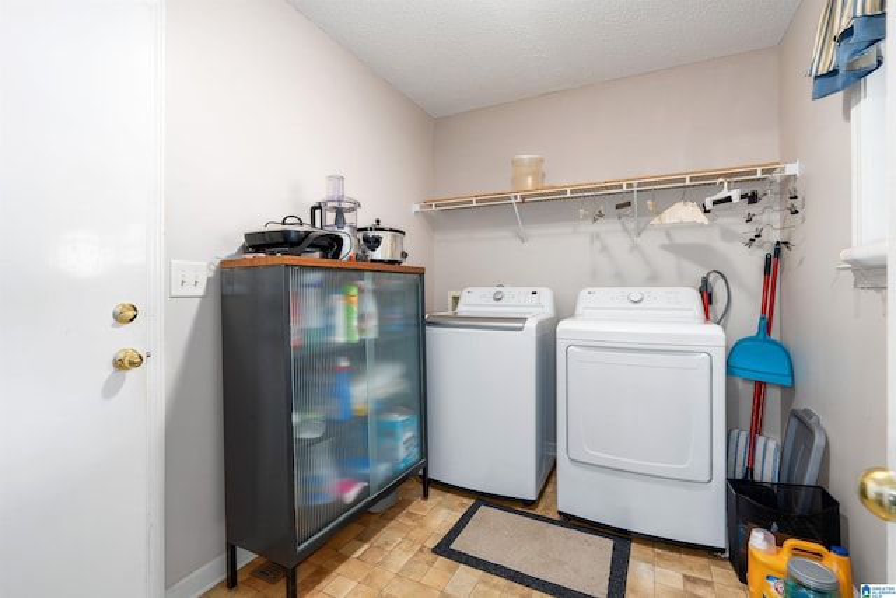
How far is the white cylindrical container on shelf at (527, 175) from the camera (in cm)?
253.3
